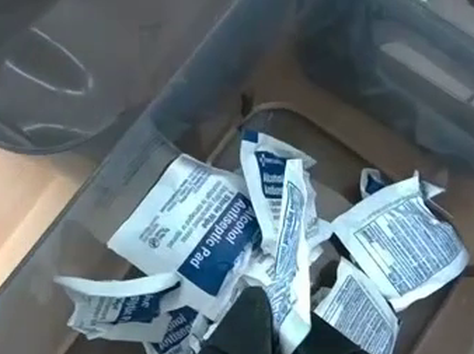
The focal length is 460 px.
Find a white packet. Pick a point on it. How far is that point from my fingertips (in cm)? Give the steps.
Where the fingertips would meet: at (274, 309), depth ~ 11.0 cm
White packet: at (404, 246), depth ~ 18.8 cm
Forward = object depth - fingertip depth = 18.8 - 11.0 = 7.8 cm
Right of the fingertips ~ 6.1 cm
Down from the fingertips ~ -1.2 cm
Straight-line distance = sqrt(forward**2 + right**2 + down**2) = sqrt(7.8**2 + 6.1**2 + (-1.2)**2) = 10.0 cm
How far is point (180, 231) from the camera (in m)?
0.158
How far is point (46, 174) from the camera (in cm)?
20.0
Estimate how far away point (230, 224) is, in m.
0.163
